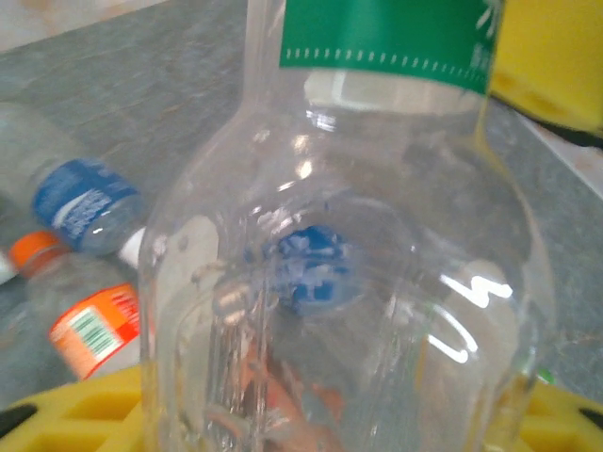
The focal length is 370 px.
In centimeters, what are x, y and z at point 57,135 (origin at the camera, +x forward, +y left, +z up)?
(28.5, 18.6, 7.1)

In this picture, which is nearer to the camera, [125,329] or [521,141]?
[125,329]

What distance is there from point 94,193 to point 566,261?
0.482 meters

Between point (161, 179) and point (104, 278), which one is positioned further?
point (161, 179)

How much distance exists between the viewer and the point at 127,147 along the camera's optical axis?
34.6 centimetres

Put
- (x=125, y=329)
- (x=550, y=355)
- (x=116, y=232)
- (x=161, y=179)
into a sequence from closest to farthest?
(x=125, y=329)
(x=116, y=232)
(x=161, y=179)
(x=550, y=355)

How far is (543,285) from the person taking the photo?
0.397 meters

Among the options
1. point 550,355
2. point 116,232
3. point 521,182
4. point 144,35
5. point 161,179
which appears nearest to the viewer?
point 116,232

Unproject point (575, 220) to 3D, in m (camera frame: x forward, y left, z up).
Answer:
(0.446, -0.339, 0.007)

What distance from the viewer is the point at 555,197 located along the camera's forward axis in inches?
17.89

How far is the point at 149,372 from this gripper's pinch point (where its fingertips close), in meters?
0.037

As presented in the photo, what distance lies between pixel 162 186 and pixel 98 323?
5.69 inches

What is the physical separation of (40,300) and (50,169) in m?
0.091

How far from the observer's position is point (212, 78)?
0.401 m

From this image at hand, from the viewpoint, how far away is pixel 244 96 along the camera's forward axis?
0.400 m

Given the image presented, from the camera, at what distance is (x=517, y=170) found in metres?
0.456

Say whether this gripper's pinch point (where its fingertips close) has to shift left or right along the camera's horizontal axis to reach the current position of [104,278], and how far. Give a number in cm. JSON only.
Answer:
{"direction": "left", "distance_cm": 13.6}

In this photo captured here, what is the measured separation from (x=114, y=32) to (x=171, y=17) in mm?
66

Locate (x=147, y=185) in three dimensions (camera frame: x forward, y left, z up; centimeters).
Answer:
(33.7, 13.6, 3.8)

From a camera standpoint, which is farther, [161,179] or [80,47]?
[80,47]

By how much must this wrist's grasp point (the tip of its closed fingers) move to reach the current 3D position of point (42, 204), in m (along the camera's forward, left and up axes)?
(0.161, 0.178, 0.050)

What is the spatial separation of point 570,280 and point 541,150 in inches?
6.94

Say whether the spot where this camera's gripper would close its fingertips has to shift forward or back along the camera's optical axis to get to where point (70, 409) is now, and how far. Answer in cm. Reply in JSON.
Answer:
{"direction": "back", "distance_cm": 3.2}

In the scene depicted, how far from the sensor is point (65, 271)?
0.249 m

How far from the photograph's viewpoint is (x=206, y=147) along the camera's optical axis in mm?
366

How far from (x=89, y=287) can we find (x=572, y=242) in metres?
0.500

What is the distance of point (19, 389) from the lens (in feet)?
0.843
